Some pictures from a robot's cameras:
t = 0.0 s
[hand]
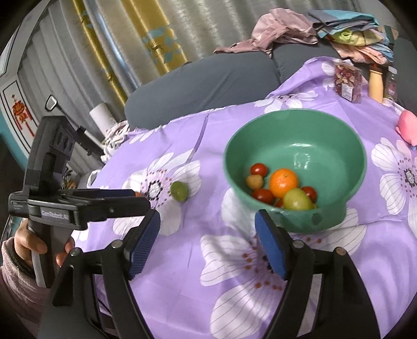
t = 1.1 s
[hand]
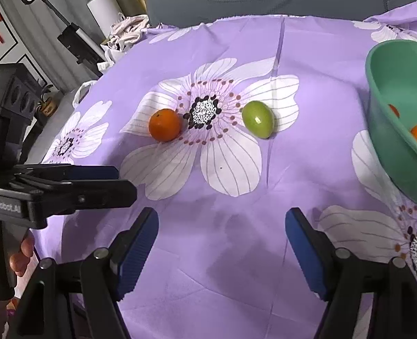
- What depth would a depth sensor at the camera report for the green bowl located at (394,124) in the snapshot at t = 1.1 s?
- Roughly 0.098 m from the viewpoint.
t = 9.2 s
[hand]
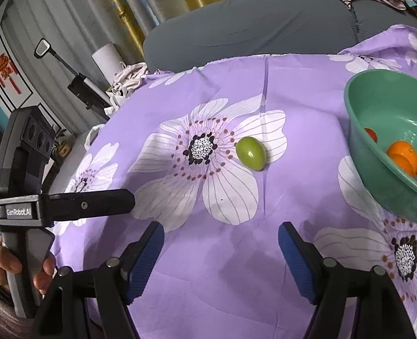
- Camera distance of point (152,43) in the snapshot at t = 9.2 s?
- The depth is 0.588 m.
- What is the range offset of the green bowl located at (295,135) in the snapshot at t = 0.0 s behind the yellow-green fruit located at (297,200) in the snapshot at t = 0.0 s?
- 0.104 m more distance.
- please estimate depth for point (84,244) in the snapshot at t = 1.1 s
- Close to 0.191 m.
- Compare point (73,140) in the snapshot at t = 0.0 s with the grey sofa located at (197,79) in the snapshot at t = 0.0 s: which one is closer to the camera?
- That's point (73,140) in the snapshot at t = 0.0 s.
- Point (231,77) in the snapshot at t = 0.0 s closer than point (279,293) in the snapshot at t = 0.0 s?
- No
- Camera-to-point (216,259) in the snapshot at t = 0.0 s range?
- 0.160 m, roughly.
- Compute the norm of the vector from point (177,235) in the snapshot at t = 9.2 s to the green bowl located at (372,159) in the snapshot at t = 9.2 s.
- That's roughly 0.209 m.
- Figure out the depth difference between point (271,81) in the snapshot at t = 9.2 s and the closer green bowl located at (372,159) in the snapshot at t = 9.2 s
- The gap is 0.217 m.
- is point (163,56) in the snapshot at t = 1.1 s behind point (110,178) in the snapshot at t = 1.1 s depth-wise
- Yes
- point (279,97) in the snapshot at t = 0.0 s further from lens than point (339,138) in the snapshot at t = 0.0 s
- Yes
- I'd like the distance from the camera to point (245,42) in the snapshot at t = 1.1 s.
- The camera is 0.346 m from point (245,42) in the snapshot at t = 1.1 s.
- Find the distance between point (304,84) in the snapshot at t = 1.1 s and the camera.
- Approximately 0.206 m.
